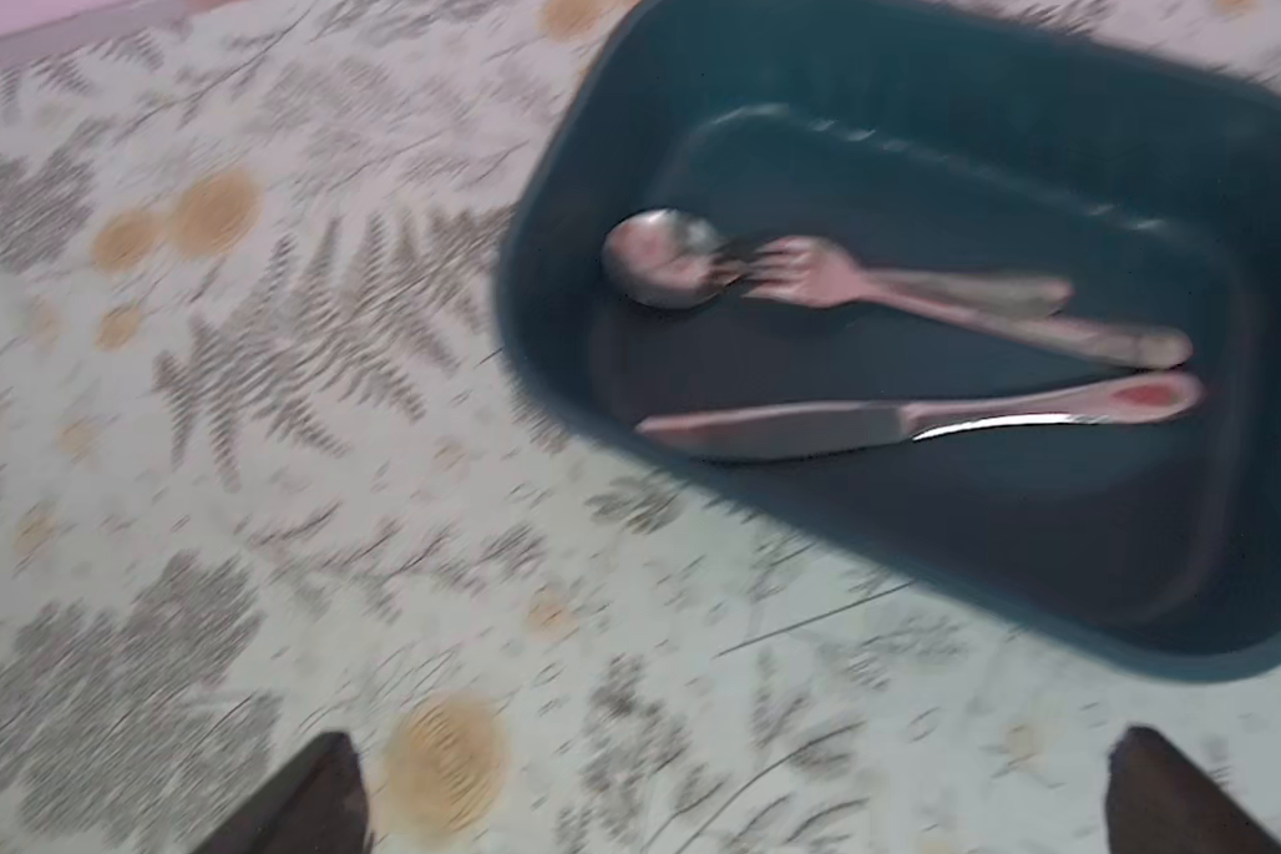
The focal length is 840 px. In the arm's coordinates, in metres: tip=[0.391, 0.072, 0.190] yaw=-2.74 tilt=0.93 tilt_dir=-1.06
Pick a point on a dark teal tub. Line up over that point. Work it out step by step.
Dark teal tub: at (978, 44)
Going straight down, the gripper lands at: (808, 755)
Gap right in the picture ~ 0.067 m
Gap up in the picture ~ 0.196 m
Picture right, in the arm's axes = (cos(yaw), sin(yaw)) = (cos(-2.74), sin(-2.74)) = (-0.920, -0.391)
Picture up, in the arm's axes = (-sin(yaw), cos(yaw)) = (0.391, -0.920)
Move = gap right * picture right + gap up * picture up = 0.067 * (-0.920, -0.391) + 0.196 * (0.391, -0.920) = (0.015, -0.207) m
New position = tip + move = (0.391, 0.072) + (0.015, -0.207) = (0.406, -0.135) m
Distance to move = sqrt(0.015**2 + (-0.207)**2) = 0.208 m
Lined up already (within 0.02 m)? 0.208 >= 0.02, so no
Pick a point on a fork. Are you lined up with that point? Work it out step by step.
Fork: at (794, 269)
Going straight down, the gripper lands at: (808, 755)
Gap right in the picture ~ 0.002 m
Gap up in the picture ~ 0.148 m
Picture right, in the arm's axes = (cos(yaw), sin(yaw)) = (cos(-2.74), sin(-2.74)) = (-0.920, -0.391)
Picture up, in the arm's axes = (-sin(yaw), cos(yaw)) = (0.391, -0.920)
Move = gap right * picture right + gap up * picture up = 0.002 * (-0.920, -0.391) + 0.148 * (0.391, -0.920) = (0.056, -0.137) m
New position = tip + move = (0.391, 0.072) + (0.056, -0.137) = (0.447, -0.065) m
Distance to move = sqrt(0.056**2 + (-0.137)**2) = 0.148 m
Lined up (within 0.02 m)? 0.148 >= 0.02, so no
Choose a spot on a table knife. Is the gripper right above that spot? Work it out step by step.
Table knife: at (850, 425)
Going straight down, the gripper lands at: (808, 755)
Gap right in the picture ~ 0.018 m
Gap up in the picture ~ 0.094 m
Picture right, in the arm's axes = (cos(yaw), sin(yaw)) = (cos(-2.74), sin(-2.74)) = (-0.920, -0.391)
Picture up, in the arm's axes = (-sin(yaw), cos(yaw)) = (0.391, -0.920)
Move = gap right * picture right + gap up * picture up = 0.018 * (-0.920, -0.391) + 0.094 * (0.391, -0.920) = (0.020, -0.094) m
New position = tip + move = (0.391, 0.072) + (0.020, -0.094) = (0.411, -0.022) m
Distance to move = sqrt(0.020**2 + (-0.094)**2) = 0.096 m
Lined up (within 0.02 m)? 0.096 >= 0.02, so no
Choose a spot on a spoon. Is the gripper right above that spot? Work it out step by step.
Spoon: at (661, 256)
Going straight down, the gripper lands at: (808, 755)
Gap right in the picture ~ -0.045 m
Gap up in the picture ~ 0.152 m
Picture right, in the arm's axes = (cos(yaw), sin(yaw)) = (cos(-2.74), sin(-2.74)) = (-0.920, -0.391)
Picture up, in the arm's axes = (-sin(yaw), cos(yaw)) = (0.391, -0.920)
Move = gap right * picture right + gap up * picture up = -0.045 * (-0.920, -0.391) + 0.152 * (0.391, -0.920) = (0.101, -0.122) m
New position = tip + move = (0.391, 0.072) + (0.101, -0.122) = (0.492, -0.050) m
Distance to move = sqrt(0.101**2 + (-0.122)**2) = 0.158 m
Lined up (within 0.02 m)? 0.158 >= 0.02, so no
